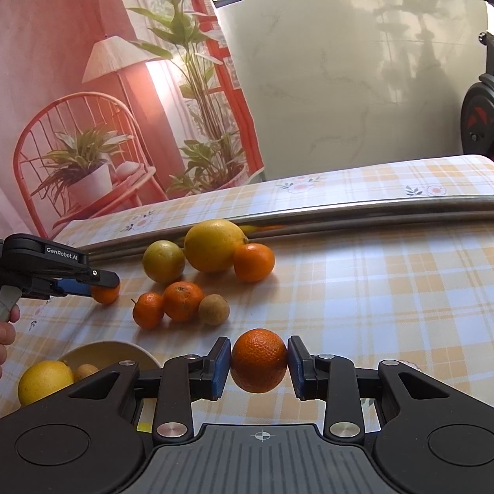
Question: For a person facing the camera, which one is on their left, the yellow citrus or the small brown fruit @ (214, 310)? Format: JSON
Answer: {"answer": "the small brown fruit"}

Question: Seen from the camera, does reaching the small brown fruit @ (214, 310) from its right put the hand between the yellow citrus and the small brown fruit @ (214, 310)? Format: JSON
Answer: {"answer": "no"}

